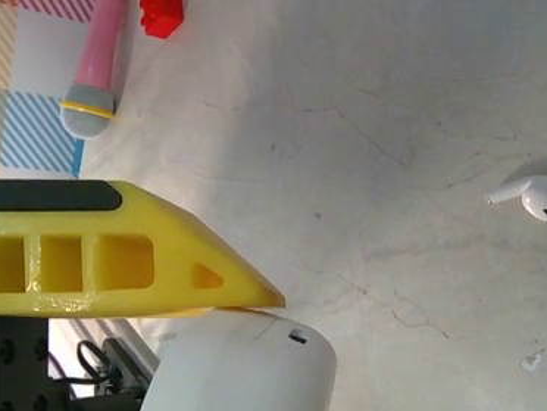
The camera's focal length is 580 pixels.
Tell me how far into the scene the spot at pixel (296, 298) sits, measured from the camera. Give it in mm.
345 mm

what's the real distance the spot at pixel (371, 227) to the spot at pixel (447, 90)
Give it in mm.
75 mm

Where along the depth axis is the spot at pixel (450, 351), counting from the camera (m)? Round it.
0.27 m

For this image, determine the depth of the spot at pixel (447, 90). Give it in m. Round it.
0.28 m

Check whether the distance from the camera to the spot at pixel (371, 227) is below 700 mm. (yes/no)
yes

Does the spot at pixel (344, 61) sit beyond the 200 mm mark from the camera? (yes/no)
yes

